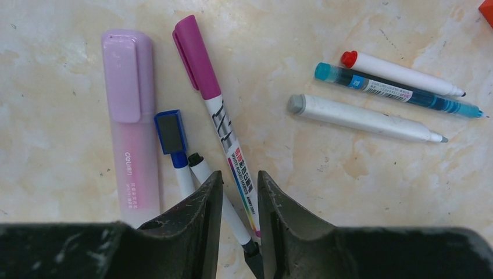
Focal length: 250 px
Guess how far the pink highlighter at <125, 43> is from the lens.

119 millimetres.

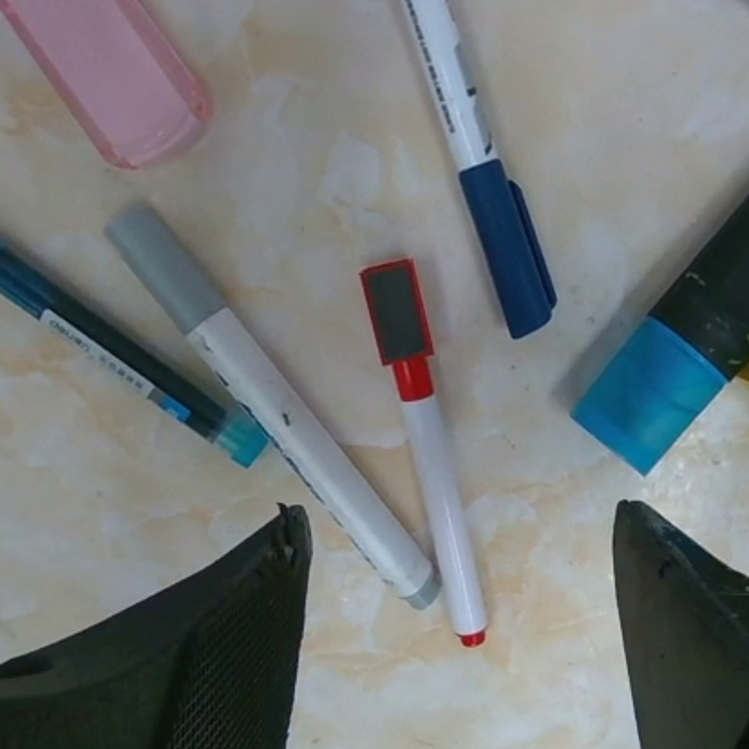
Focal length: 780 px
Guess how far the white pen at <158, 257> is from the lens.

181 millimetres.

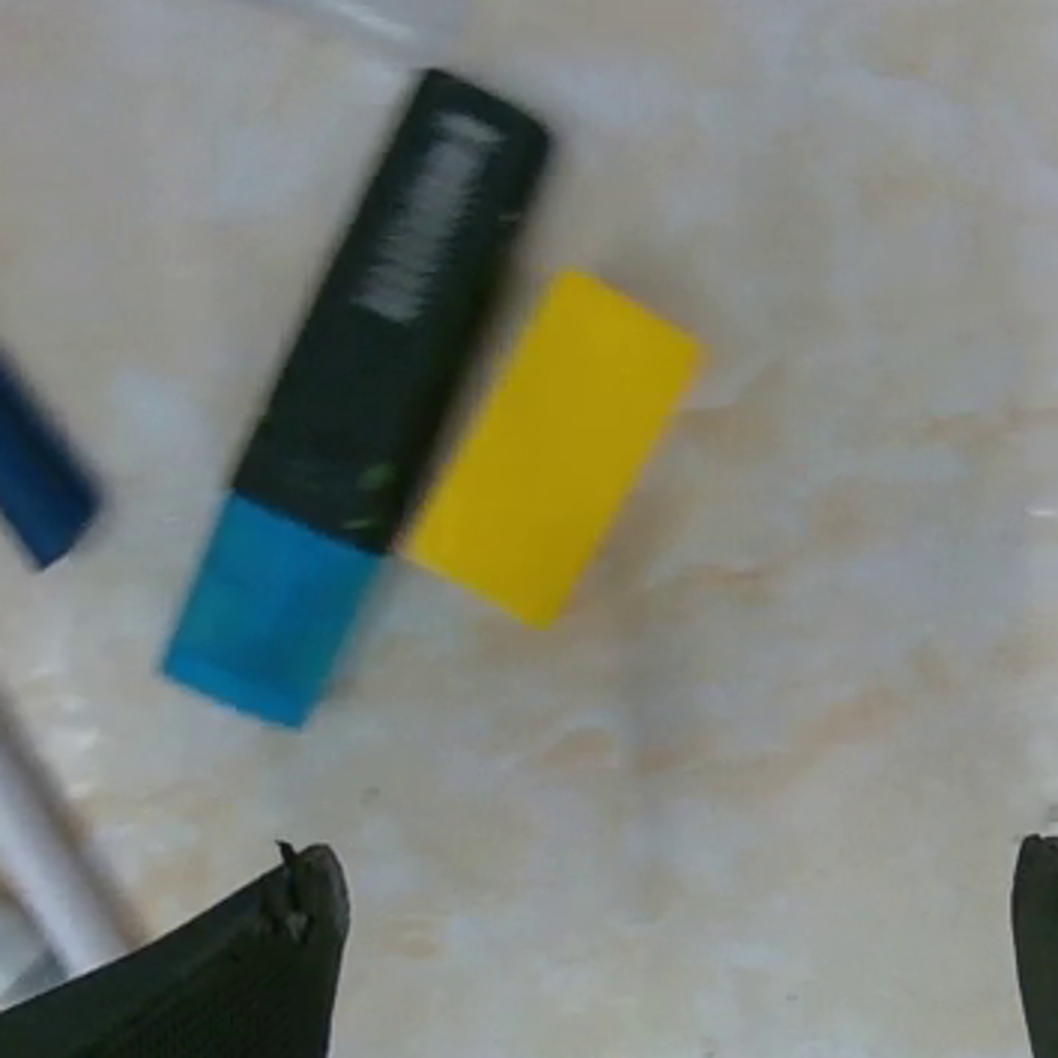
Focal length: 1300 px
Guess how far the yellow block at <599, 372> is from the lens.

192 millimetres.

